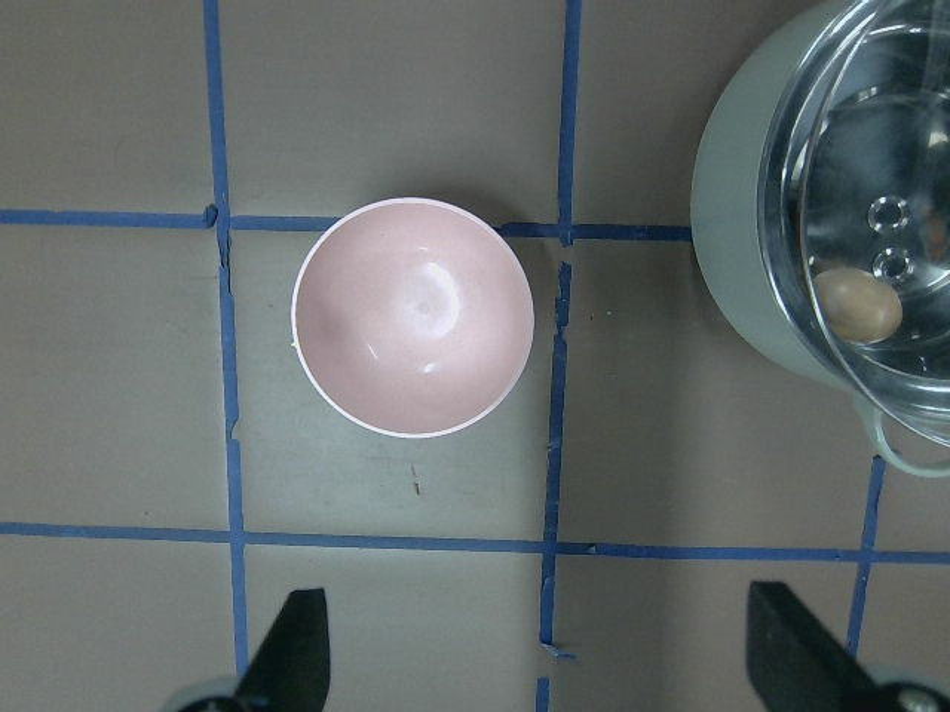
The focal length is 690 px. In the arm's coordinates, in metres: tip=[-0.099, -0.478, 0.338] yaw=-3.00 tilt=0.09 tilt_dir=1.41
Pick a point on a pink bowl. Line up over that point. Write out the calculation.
Pink bowl: at (413, 312)
Where the gripper would land: (510, 369)
Error right in the picture ~ -0.067 m
Error up in the picture ~ 0.029 m
Picture right, in the arm's axes = (cos(yaw), sin(yaw)) = (cos(-3.00), sin(-3.00)) = (-0.990, -0.141)
Picture up, in the arm's axes = (-sin(yaw), cos(yaw)) = (0.141, -0.990)
Move = error right * picture right + error up * picture up = -0.067 * (-0.990, -0.141) + 0.029 * (0.141, -0.990) = (0.070, -0.019) m
Target = tip + move = (-0.099, -0.478) + (0.070, -0.019) = (-0.029, -0.497) m
Distance to move = sqrt(0.070**2 + (-0.019)**2) = 0.073 m
Lined up before moving (within 0.02 m)? 0.073 >= 0.02, so no
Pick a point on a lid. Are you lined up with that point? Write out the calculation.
Lid: at (872, 169)
Where the gripper would land: (510, 369)
Error right in the picture ~ 0.225 m
Error up in the picture ~ 0.120 m
Picture right, in the arm's axes = (cos(yaw), sin(yaw)) = (cos(-3.00), sin(-3.00)) = (-0.990, -0.141)
Picture up, in the arm's axes = (-sin(yaw), cos(yaw)) = (0.141, -0.990)
Move = error right * picture right + error up * picture up = 0.225 * (-0.990, -0.141) + 0.120 * (0.141, -0.990) = (-0.206, -0.151) m
Target = tip + move = (-0.099, -0.478) + (-0.206, -0.151) = (-0.305, -0.629) m
Distance to move = sqrt((-0.206)**2 + (-0.151)**2) = 0.255 m
Lined up (within 0.02 m)? 0.255 >= 0.02, so no
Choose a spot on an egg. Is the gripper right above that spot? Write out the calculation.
Egg: at (863, 312)
Where the gripper would land: (510, 369)
Error right in the picture ~ 0.214 m
Error up in the picture ~ 0.035 m
Picture right, in the arm's axes = (cos(yaw), sin(yaw)) = (cos(-3.00), sin(-3.00)) = (-0.990, -0.141)
Picture up, in the arm's axes = (-sin(yaw), cos(yaw)) = (0.141, -0.990)
Move = error right * picture right + error up * picture up = 0.214 * (-0.990, -0.141) + 0.035 * (0.141, -0.990) = (-0.207, -0.065) m
Target = tip + move = (-0.099, -0.478) + (-0.207, -0.065) = (-0.306, -0.543) m
Distance to move = sqrt((-0.207)**2 + (-0.065)**2) = 0.217 m
Lined up (within 0.02 m)? 0.217 >= 0.02, so no
